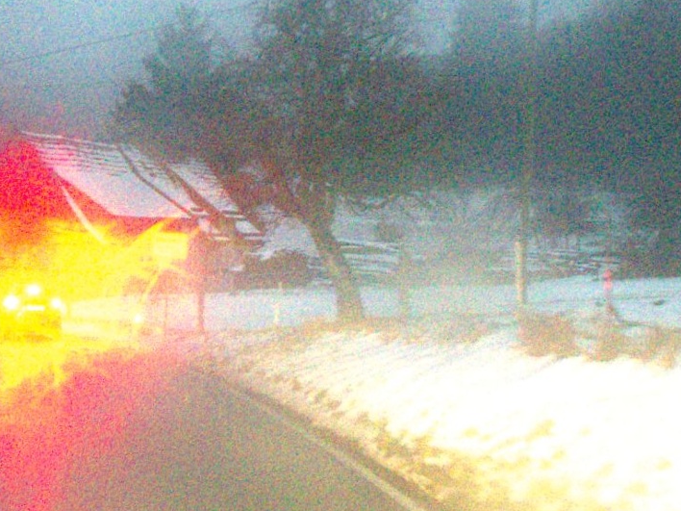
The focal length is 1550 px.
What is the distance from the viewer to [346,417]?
703 inches

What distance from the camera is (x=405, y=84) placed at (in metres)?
28.2

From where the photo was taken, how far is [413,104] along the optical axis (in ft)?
92.4

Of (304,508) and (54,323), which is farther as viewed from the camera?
(54,323)

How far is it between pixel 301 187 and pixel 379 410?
12.1 metres

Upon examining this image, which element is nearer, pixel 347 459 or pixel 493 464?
pixel 493 464

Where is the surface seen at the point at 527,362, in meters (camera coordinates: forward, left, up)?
(16.04, -1.93, -1.05)

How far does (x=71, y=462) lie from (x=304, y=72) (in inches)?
606

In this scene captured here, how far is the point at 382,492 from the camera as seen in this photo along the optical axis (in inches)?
477

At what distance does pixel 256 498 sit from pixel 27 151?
2603 inches

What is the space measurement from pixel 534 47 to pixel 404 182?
1263 cm

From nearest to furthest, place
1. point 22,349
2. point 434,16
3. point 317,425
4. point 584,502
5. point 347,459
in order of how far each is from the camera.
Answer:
point 584,502
point 347,459
point 317,425
point 434,16
point 22,349

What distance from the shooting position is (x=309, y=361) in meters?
25.4

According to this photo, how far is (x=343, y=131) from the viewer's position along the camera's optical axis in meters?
30.0

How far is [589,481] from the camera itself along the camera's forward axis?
32.6 ft

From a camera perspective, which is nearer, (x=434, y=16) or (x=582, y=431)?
(x=582, y=431)

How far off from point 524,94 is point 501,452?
90.6ft

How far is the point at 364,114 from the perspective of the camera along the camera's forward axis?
90.9ft

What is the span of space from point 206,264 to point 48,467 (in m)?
26.9

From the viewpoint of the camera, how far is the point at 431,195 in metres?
31.7

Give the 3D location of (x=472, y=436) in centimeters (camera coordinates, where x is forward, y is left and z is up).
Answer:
(1319, -112, -146)

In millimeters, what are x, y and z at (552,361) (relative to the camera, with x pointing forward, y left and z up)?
(15625, -2125, -1016)

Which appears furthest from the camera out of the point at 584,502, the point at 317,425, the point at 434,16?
the point at 434,16
